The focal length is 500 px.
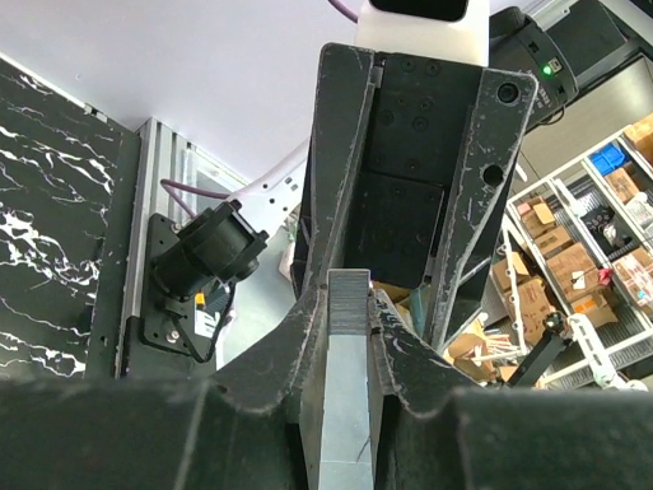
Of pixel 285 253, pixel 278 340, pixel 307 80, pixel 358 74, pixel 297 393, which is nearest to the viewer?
pixel 297 393

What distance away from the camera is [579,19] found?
90.9 cm

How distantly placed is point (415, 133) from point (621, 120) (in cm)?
448.9

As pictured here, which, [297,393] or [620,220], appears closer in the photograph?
[297,393]

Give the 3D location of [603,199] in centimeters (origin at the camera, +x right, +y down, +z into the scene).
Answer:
(217.8, -35.9, 376.5)

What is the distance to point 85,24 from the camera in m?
0.682

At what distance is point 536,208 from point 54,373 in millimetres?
4094

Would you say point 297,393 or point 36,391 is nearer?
point 36,391

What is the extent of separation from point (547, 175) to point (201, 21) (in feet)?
12.799

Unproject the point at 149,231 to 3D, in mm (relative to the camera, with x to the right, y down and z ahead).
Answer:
(-227, -18, 648)

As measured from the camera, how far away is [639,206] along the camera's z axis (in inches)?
138.67

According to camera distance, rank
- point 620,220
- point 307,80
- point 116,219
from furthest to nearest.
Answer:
point 620,220, point 307,80, point 116,219

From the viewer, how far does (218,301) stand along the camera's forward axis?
69.1 cm

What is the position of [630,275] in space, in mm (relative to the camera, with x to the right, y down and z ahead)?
(2156, 218, 3398)

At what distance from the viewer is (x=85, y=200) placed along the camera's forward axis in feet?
2.007

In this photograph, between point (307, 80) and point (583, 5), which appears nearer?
point (307, 80)

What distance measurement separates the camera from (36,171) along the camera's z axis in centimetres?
57.7

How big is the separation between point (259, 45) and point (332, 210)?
64.6 centimetres

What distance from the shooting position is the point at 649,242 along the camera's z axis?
339.6 centimetres

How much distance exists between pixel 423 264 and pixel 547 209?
4153mm

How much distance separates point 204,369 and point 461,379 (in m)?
0.567

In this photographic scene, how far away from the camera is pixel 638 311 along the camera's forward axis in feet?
10.897

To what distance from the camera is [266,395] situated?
0.073 metres
